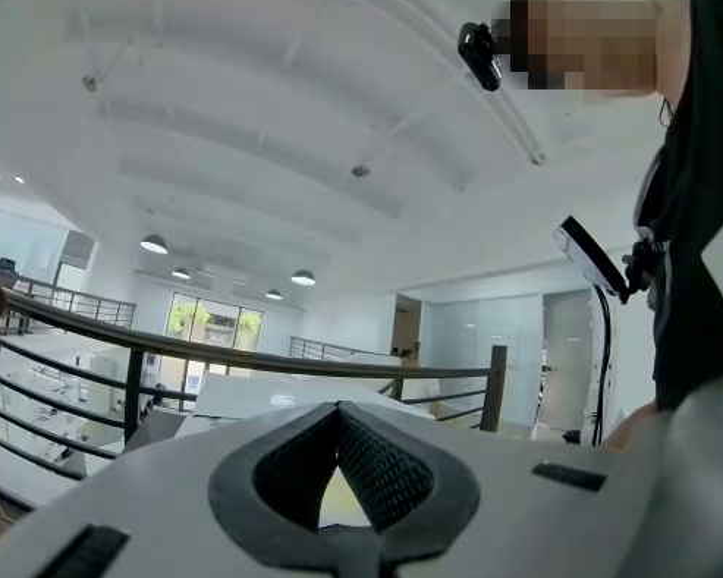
Looking at the surface at (197, 198) and the surface at (499, 258), what sits nearer the lens is the surface at (499, 258).
Looking at the surface at (296, 206) and the surface at (430, 316), what sits nearer the lens is the surface at (296, 206).
Measured from the camera, the surface at (321, 272) is 6.5 m away.
